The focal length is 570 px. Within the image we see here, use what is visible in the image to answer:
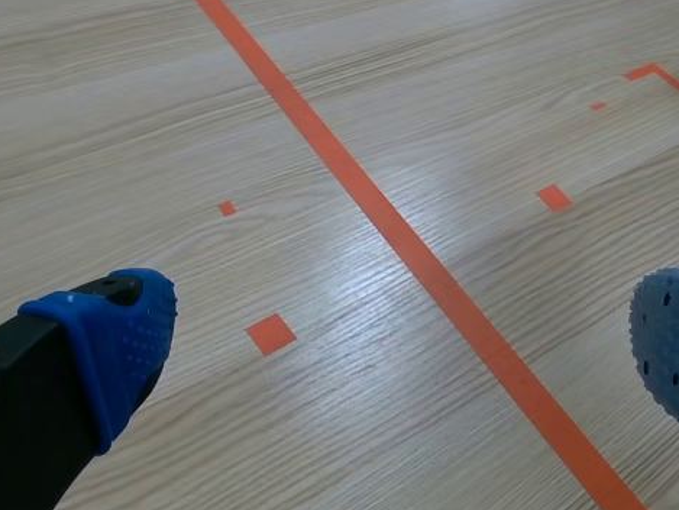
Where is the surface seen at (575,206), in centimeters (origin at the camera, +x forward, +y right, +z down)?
(38.1, 16.0, -3.3)

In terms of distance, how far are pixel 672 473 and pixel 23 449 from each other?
30.4 centimetres

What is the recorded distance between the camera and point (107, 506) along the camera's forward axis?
24.6 centimetres

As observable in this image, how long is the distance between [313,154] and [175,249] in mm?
114

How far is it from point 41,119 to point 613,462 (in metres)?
0.40

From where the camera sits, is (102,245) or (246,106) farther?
(246,106)

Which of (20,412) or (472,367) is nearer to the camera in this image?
(20,412)

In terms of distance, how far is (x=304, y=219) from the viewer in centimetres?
35.1

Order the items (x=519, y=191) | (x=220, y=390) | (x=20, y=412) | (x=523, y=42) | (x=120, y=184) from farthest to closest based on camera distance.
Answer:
(x=523, y=42)
(x=519, y=191)
(x=120, y=184)
(x=220, y=390)
(x=20, y=412)

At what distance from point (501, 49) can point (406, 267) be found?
249mm

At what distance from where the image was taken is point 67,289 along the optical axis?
1.009 feet

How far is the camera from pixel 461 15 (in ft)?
1.65

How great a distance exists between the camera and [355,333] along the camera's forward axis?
30.7cm

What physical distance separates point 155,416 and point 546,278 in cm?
23.4

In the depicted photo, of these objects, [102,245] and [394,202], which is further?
[394,202]

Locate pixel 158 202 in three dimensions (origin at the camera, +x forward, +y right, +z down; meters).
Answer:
(0.347, -0.109, -0.032)

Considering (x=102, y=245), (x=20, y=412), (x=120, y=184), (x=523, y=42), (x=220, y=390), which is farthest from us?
(x=523, y=42)

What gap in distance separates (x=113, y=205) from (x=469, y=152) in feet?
0.78

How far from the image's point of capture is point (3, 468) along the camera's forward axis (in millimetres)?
74

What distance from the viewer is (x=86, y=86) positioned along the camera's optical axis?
0.40m

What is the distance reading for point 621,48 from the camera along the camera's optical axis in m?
0.50

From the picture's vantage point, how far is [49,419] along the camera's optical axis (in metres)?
0.08

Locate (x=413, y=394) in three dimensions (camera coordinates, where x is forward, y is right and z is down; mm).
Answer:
(290, 38, 72)
